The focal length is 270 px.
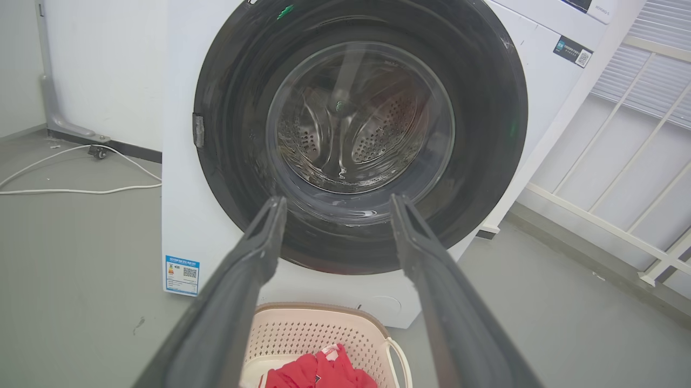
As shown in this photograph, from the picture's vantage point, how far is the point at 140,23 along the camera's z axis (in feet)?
2.702

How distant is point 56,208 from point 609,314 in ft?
6.917

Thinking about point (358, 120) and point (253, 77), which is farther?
point (358, 120)

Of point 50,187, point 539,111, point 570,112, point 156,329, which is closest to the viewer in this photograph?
point 539,111

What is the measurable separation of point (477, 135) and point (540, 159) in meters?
1.088

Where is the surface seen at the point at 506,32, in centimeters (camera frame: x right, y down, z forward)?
(20.7, -19.7, 32.8)

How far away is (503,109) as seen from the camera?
376 millimetres

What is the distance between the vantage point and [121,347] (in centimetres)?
50.7

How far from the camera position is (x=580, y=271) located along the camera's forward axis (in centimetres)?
136.6

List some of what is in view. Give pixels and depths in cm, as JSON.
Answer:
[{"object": "white slatted rail", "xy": [636, 152], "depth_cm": 139.0}]

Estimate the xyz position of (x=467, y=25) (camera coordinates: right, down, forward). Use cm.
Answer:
(15.3, -20.0, 31.9)

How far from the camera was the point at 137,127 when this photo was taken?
3.266ft

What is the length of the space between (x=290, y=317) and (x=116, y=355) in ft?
1.118

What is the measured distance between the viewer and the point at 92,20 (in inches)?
31.88

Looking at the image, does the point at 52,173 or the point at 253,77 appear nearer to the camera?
the point at 253,77

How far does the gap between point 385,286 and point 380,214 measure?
0.688 feet

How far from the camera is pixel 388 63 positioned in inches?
15.76

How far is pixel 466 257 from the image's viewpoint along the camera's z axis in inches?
45.56
